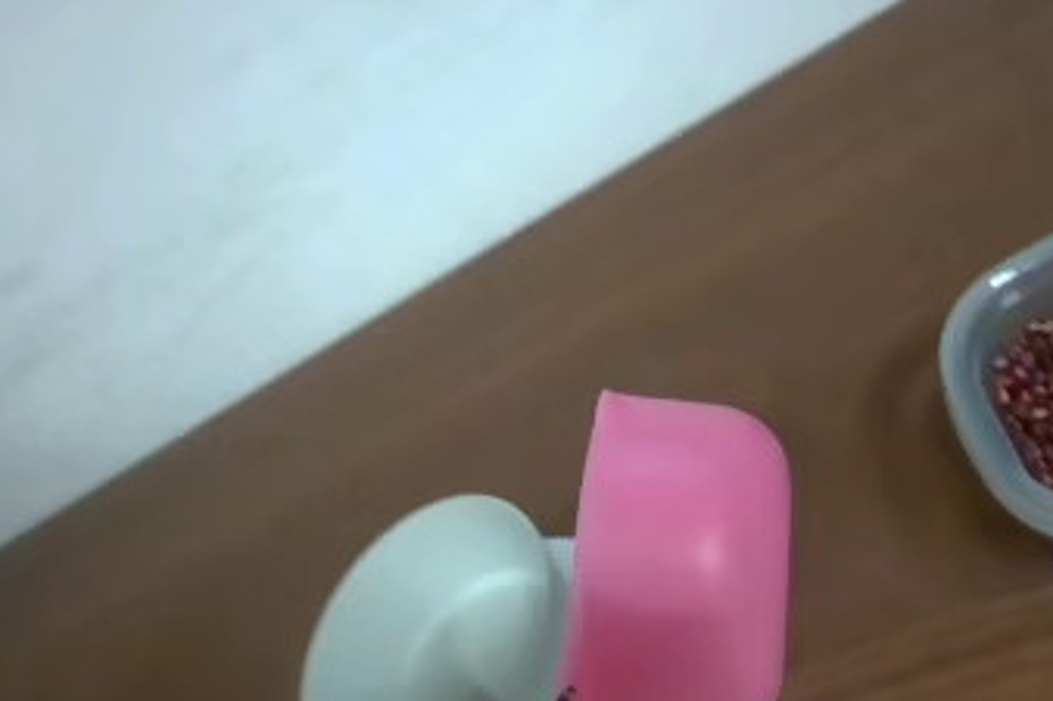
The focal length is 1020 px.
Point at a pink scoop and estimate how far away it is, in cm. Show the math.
Location: (683, 518)
Edges: (576, 564), (787, 583)
Apparent size = √((787 − 576)² + (583 − 564)²) = 212 px
Physical size ≈ 2.4 cm
Distance from the camera = focal length × physical size / apparent size = 1020 × 2.4 / 212 = 11.5 cm
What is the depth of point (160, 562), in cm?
70.9
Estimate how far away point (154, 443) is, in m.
0.82
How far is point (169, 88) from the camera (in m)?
0.61
